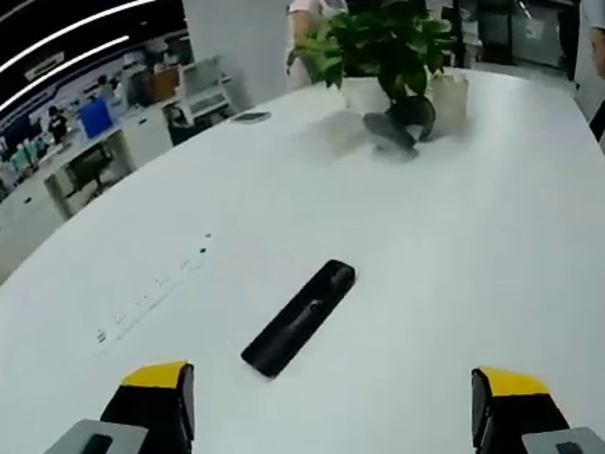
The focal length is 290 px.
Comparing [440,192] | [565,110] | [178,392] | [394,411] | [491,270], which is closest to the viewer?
[178,392]

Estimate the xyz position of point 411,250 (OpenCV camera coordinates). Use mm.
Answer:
(130, 29, 334)

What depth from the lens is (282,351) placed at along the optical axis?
0.855 ft

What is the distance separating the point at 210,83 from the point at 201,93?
124 millimetres

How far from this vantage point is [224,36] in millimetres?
2224

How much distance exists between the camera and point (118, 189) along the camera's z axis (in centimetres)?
72.2

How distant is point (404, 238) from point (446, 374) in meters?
0.183

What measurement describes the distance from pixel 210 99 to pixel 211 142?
1787mm

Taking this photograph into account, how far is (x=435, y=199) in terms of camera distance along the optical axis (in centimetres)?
39.8

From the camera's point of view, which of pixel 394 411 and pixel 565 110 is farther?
pixel 565 110

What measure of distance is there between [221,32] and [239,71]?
0.450m

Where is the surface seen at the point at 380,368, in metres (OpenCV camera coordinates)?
(0.066, 0.126, 0.233)

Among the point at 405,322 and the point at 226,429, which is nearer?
the point at 226,429

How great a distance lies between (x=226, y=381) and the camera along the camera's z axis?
9.97 inches

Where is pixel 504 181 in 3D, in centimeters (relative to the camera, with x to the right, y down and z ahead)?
(32.9, -7.5, 39.6)

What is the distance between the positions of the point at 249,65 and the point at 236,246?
8.016 ft

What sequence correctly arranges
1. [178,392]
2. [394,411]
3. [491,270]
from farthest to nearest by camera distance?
[491,270] → [394,411] → [178,392]

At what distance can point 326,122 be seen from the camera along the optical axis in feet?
2.400

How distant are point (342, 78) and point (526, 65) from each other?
6213 mm

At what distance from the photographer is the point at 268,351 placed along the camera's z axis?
26.1 cm

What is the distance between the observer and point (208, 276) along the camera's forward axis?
373 mm

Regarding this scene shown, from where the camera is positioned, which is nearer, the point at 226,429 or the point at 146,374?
the point at 146,374

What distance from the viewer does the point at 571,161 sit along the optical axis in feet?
1.302
